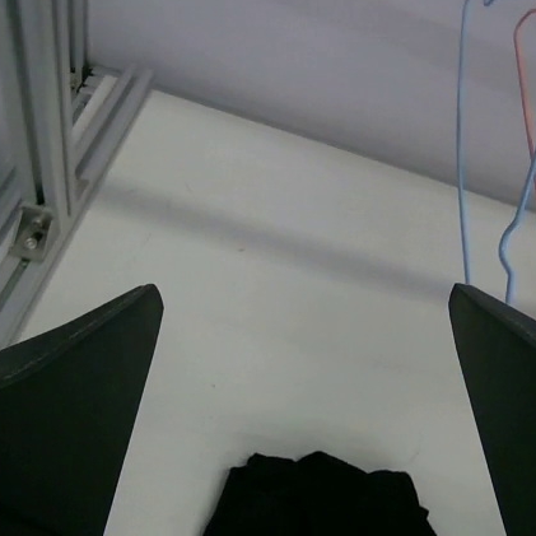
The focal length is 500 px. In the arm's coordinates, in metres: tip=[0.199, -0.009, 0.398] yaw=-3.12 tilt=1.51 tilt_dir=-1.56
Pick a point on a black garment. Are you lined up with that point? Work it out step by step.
Black garment: at (316, 494)
Where the gripper would land if lowered vertically: (191, 498)
Error right in the image ≈ 0.113 m
Error up in the image ≈ 0.005 m
Image right, in the arm's axes = (cos(yaw), sin(yaw)) = (cos(-3.12), sin(-3.12)) = (-1.000, -0.022)
Image up, in the arm's axes = (-sin(yaw), cos(yaw)) = (0.022, -1.000)
Move = error right × image right + error up × image up = 0.113 × (-1.000, -0.022) + 0.005 × (0.022, -1.000) = (-0.113, -0.007) m
New position = tip + move = (0.199, -0.009) + (-0.113, -0.007) = (0.086, -0.016) m
Length of the move = √((-0.113)² + (-0.007)²) = 0.113 m
Lined up (within 0.02 m)? 0.113 ≥ 0.02, so no
